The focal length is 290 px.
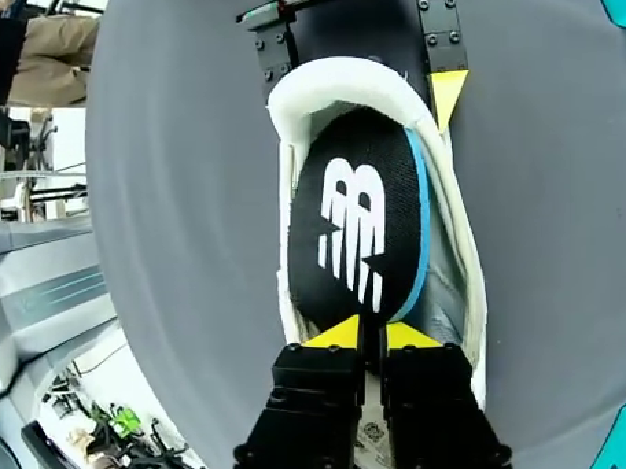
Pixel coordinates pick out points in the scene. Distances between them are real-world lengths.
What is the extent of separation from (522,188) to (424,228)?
0.12m

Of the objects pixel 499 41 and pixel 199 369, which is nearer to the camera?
pixel 499 41

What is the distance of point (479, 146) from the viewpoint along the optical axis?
15.8 cm

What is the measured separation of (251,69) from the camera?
0.679ft

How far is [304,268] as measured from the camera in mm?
125

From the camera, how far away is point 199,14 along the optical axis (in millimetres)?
220

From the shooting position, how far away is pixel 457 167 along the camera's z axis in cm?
16.7

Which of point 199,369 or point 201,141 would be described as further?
point 199,369

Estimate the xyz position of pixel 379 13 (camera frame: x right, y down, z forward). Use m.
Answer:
(0.040, -0.162, 0.162)

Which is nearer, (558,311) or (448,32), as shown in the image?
(448,32)

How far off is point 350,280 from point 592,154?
0.632 ft

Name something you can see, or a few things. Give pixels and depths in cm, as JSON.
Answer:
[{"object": "insole", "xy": [356, 229], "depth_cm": 11.0}]

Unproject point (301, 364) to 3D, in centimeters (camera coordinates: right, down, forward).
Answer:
(-0.5, 4.1, 8.5)

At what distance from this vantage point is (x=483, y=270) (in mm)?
173

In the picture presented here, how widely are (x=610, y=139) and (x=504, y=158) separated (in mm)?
97

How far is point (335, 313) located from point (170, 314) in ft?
0.86

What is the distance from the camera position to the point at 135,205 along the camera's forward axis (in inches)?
11.43

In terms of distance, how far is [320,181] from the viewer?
0.395 feet
